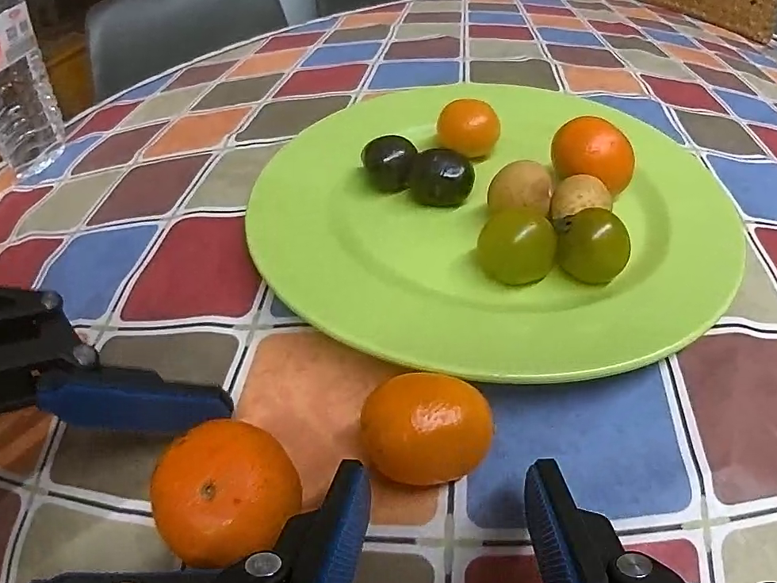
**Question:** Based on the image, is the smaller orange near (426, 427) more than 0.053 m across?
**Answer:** No.

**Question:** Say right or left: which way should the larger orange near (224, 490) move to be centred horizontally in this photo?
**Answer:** Right.

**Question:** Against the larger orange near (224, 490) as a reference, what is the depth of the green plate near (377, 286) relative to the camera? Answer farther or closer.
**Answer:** Farther.

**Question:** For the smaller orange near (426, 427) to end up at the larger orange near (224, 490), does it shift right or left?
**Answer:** Left.

